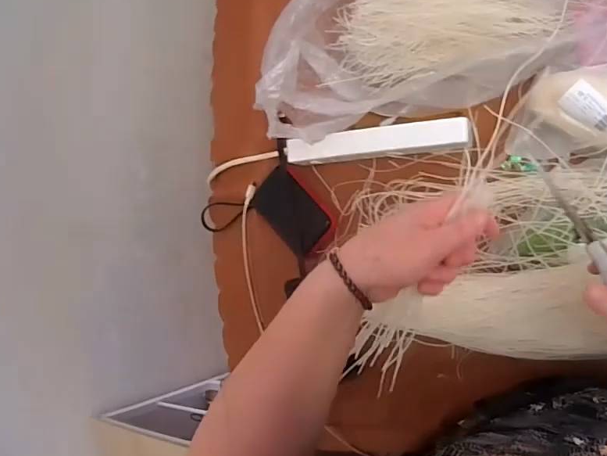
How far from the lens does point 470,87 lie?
512 millimetres

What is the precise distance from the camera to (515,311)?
1.439 feet

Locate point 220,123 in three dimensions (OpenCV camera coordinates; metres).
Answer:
(-0.127, -0.148, 0.696)

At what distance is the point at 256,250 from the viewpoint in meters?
0.65

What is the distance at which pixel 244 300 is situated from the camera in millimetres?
667

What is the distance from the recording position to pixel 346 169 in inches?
24.34

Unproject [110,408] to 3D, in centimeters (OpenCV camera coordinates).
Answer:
(-43.1, 37.2, 91.4)

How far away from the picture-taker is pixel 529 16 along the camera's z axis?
0.47m

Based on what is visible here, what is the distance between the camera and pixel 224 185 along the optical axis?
2.289ft

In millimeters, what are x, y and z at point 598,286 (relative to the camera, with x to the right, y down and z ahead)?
(192, 42, 275)

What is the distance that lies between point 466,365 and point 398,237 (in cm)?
27.7

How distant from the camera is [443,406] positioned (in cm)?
55.6

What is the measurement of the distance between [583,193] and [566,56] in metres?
0.16

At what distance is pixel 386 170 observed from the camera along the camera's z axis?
23.09 inches
